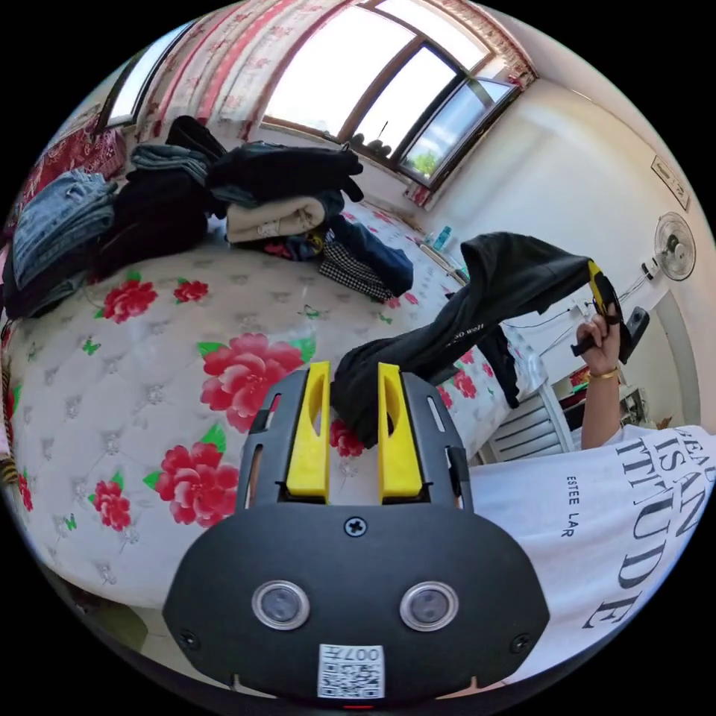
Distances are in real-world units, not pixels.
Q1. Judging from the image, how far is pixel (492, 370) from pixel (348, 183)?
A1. 93.2 centimeters.

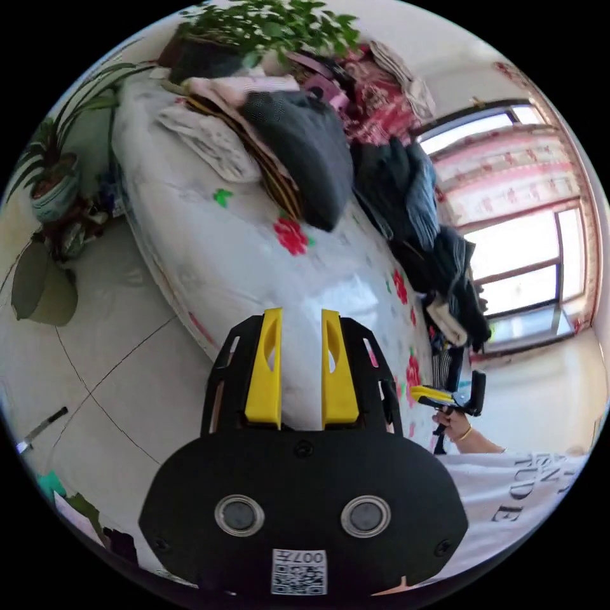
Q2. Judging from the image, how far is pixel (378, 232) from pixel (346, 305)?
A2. 43.3 centimeters.

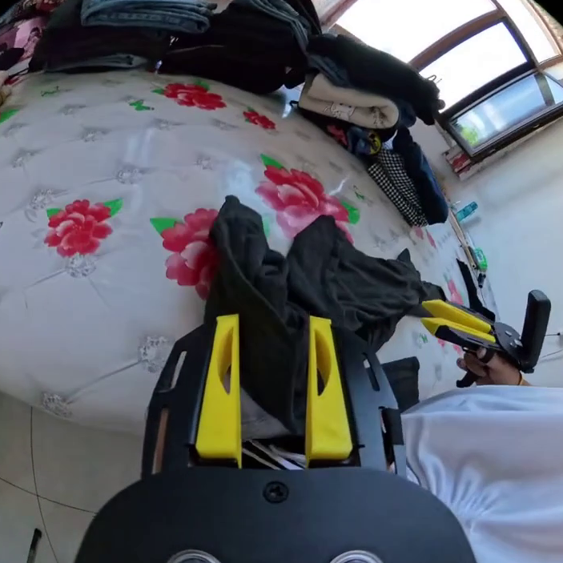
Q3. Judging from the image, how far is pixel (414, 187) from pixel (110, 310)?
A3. 79.8 centimeters.

